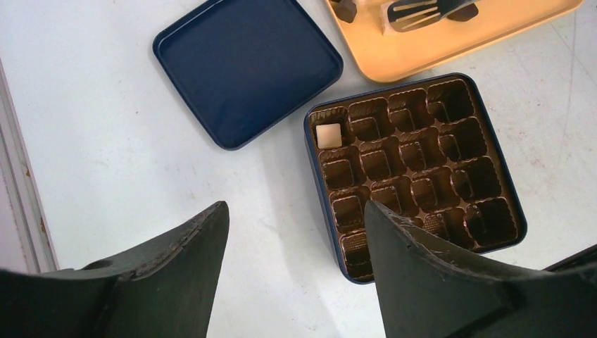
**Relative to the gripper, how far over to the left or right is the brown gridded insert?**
Right 133 millimetres

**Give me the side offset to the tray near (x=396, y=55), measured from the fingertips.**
Right 124 millimetres

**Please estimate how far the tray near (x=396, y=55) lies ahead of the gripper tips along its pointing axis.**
268 millimetres

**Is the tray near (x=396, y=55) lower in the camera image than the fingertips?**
No

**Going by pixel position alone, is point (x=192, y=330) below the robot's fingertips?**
Yes

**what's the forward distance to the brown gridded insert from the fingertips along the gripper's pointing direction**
142 millimetres

